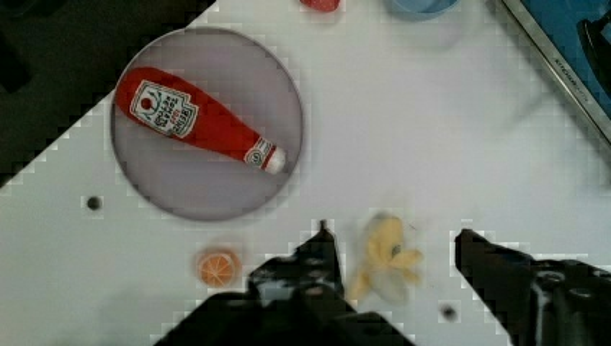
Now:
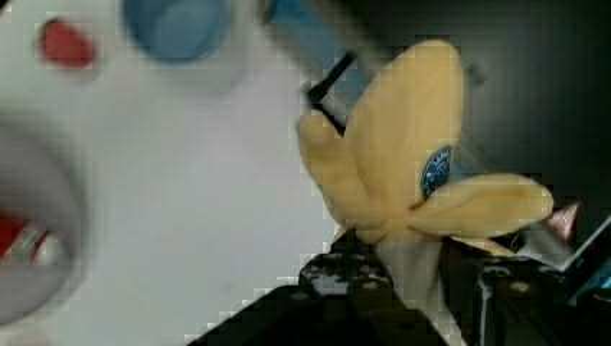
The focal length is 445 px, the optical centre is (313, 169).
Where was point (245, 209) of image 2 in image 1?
out of view
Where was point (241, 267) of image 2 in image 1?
out of view
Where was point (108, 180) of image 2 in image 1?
out of view
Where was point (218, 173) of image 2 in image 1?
out of view
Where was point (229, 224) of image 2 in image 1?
out of view
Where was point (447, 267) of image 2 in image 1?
on the gripper
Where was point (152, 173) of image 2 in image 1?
out of view
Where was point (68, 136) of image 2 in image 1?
out of view
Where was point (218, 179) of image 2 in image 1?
out of view
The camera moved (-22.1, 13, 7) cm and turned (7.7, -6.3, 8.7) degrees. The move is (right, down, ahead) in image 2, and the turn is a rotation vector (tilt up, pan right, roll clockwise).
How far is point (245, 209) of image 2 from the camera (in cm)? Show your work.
In image 1: out of view, so can't triangulate
Estimated depth ≈ 47.6 cm
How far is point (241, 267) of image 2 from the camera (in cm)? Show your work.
In image 1: out of view, so can't triangulate
Estimated depth ≈ 47.3 cm
